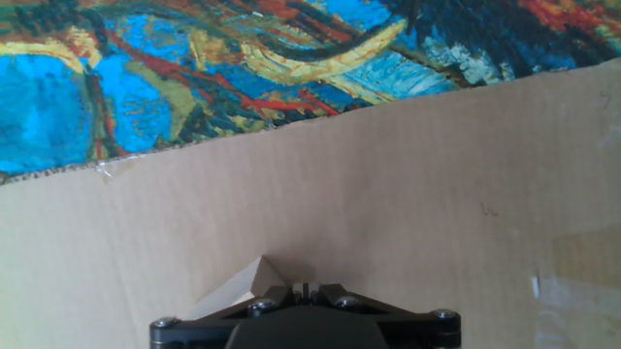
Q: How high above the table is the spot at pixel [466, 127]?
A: It's 0.0 cm up.
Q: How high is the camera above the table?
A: It's 28.0 cm up.
